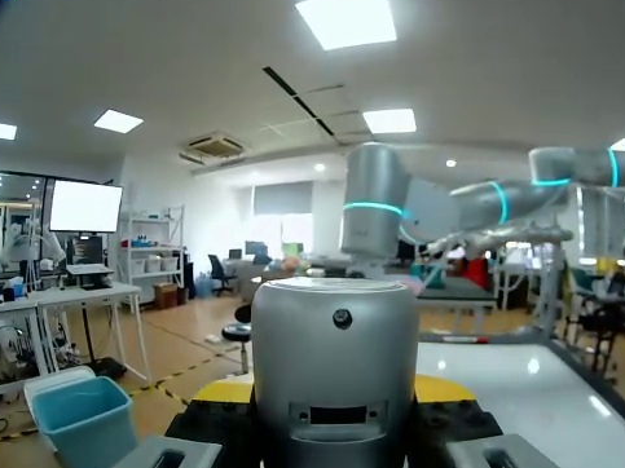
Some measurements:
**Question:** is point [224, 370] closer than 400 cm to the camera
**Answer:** yes

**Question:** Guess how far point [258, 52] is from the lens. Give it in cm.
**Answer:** 191.6 cm

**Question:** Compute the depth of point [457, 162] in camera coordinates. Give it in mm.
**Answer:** 4012 mm

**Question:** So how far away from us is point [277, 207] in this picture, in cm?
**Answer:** 558.1 cm

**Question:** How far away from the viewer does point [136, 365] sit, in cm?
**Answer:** 182.9 cm

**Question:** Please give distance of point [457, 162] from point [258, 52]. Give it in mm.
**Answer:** 3560 mm

